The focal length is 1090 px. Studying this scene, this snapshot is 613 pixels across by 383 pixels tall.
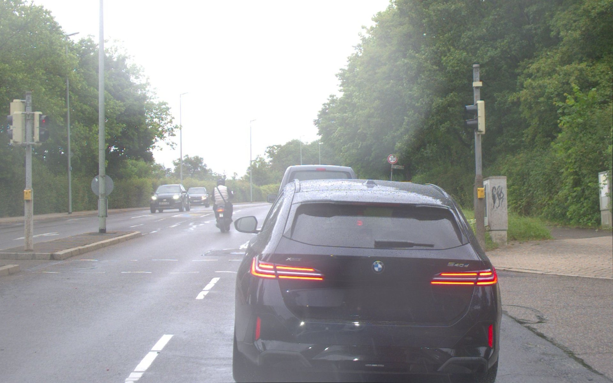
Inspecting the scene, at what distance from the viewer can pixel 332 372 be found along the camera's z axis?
6.65m

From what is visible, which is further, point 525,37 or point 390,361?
point 525,37

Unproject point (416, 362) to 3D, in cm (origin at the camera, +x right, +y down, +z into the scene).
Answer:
(69, 107, 677)

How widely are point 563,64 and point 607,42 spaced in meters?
5.16

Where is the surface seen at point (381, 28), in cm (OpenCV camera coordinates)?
(408, -844, 5829)

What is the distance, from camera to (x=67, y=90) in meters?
57.8

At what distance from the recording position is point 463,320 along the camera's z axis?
6.74m

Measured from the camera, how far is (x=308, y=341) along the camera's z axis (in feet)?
22.0

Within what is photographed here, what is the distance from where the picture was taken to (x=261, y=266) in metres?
6.83

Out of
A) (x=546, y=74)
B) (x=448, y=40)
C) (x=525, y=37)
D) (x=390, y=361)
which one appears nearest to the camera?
(x=390, y=361)

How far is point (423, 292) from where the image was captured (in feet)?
22.0

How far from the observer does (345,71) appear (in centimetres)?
7617

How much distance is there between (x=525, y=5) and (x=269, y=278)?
3572 cm

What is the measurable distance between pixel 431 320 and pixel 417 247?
0.46m

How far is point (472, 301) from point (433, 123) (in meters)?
35.5

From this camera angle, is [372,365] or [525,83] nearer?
[372,365]

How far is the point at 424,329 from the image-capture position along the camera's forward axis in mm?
6728

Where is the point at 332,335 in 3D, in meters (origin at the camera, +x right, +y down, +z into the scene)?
(0.17, 0.90, 6.71)

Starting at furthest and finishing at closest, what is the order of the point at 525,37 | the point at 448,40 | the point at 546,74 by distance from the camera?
the point at 448,40
the point at 525,37
the point at 546,74

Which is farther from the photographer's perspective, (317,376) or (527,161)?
(527,161)

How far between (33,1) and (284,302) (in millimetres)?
55036

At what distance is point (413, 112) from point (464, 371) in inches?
1500

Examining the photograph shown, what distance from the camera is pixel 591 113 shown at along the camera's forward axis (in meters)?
30.7
